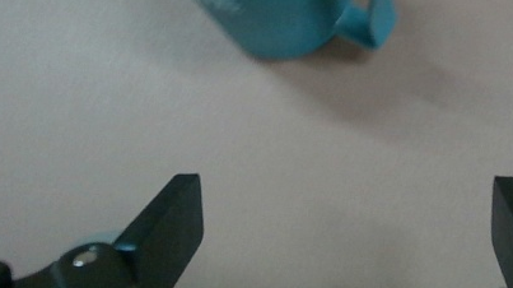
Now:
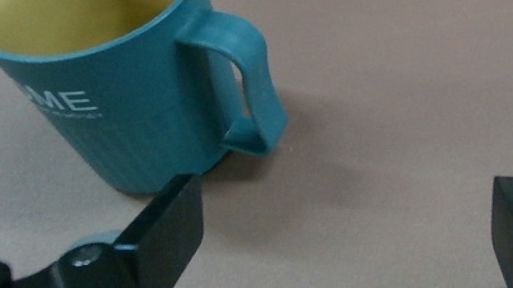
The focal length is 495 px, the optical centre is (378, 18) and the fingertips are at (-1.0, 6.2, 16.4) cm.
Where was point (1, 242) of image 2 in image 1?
[152, 73]
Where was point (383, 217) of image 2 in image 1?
[468, 120]
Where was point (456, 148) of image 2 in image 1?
out of view
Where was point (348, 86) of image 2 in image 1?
out of view
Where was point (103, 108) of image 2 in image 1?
[245, 7]
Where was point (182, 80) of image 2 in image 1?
out of view
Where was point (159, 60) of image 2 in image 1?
out of view
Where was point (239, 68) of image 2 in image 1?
out of view
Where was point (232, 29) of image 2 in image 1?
out of view
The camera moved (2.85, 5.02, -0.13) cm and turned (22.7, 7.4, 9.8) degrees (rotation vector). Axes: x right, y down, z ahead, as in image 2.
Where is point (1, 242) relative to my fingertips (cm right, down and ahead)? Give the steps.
In image 1: (152, 73)
Lens distortion: small
Without the rotation = (152, 73) rotated by (-22.7, -7.4, -9.8) degrees = (59, 363)
Shift in y = 363 − 242 = 121 px
Pixels from centre = 363 − 18 = 345 px
Depth = (focal length × move down − pixels from centre × move ahead) / shift = (495 × 5.02 − 345 × (-0.13)) / 121 = (2484.9 − (-44.85)) / 121 = 2529.75 / 121 = 20.9 cm
Right of the camera ≈ -16.1 cm
Down from the camera ≈ 9.5 cm
Offset = (right, down, depth) − fingertips = (-16.1, 9.5, 20.9) − (-1.0, 6.2, 16.4) = (-15.1, 3.3, 4.5) cm
Is that point where the fingertips would close? no
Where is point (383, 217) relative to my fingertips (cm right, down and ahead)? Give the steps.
In image 1: (468, 120)
Lens distortion: small
Without the rotation = (468, 120) rotated by (-22.7, -7.4, -9.8) degrees = (450, 335)
Shift in y = 335 − 217 = 118 px
Pixels from centre = 335 − 18 = 317 px
Depth = (focal length × move down − pixels from centre × move ahead) / shift = (495 × 5.02 − 317 × (-0.13)) / 118 = (2484.9 − (-41.21)) / 118 = 2526.11 / 118 = 21.4 cm
Right of the camera = (x − centre x) × depth / focal length = (383 − 378) × 21.4 / 495 = 0.2 cm
Down from the camera = (y − centre y) × depth / focal length = (217 − 18) × 21.4 / 495 = 8.6 cm
Offset = (right, down, depth) − fingertips = (0.2, 8.6, 21.4) − (-1.0, 6.2, 16.4) = (1.2, 2.4, 5.0) cm
Is that point where the fingertips would close? no
